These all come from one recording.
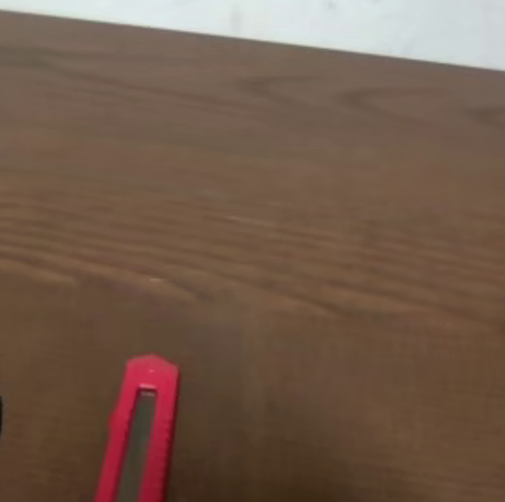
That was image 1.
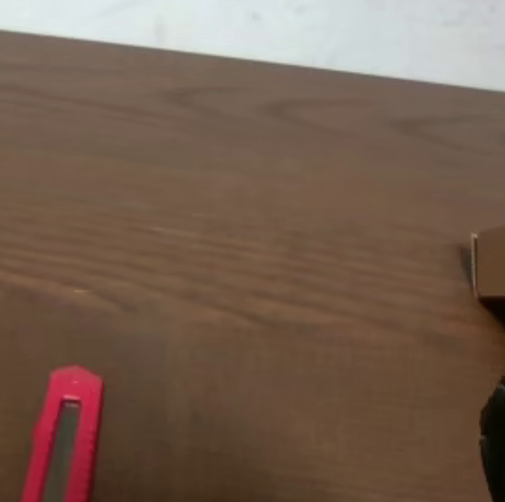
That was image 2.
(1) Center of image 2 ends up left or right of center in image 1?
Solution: Right
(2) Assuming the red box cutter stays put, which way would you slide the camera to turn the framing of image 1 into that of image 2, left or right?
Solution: Right
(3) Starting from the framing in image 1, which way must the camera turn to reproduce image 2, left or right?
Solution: Right
